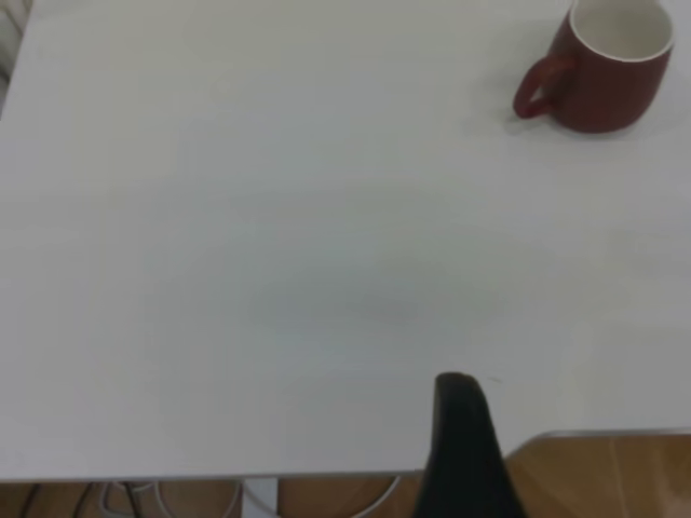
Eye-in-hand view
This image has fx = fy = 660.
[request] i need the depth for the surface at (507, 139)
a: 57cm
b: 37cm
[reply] a
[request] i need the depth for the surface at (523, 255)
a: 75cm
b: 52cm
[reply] b
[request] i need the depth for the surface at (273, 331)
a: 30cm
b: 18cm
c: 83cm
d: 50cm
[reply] d
